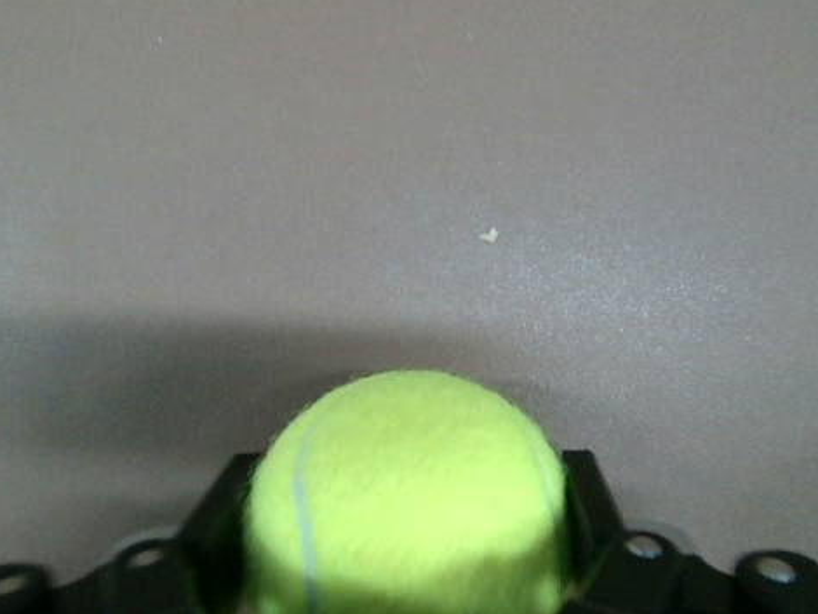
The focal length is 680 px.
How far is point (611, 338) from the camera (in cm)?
17.7
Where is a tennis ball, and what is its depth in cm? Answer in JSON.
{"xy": [404, 533], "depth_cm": 11.4}
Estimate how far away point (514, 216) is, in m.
0.181
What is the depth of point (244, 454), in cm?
15.7
